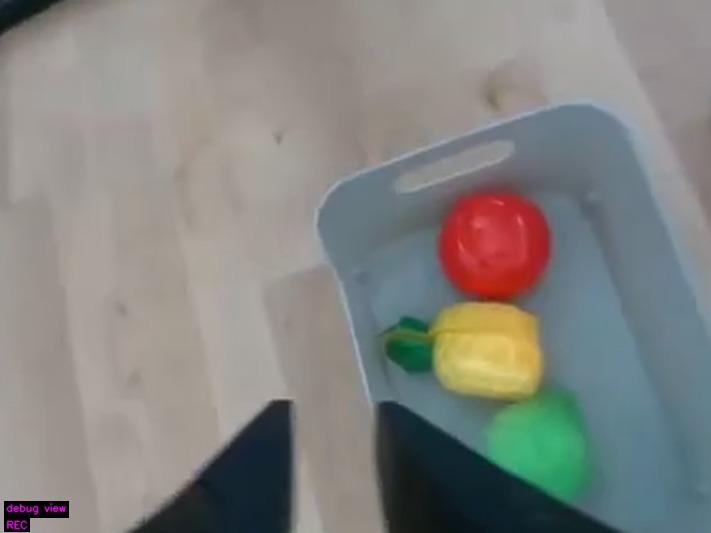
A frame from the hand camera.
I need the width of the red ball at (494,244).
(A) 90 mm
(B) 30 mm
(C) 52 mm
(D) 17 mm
(C)
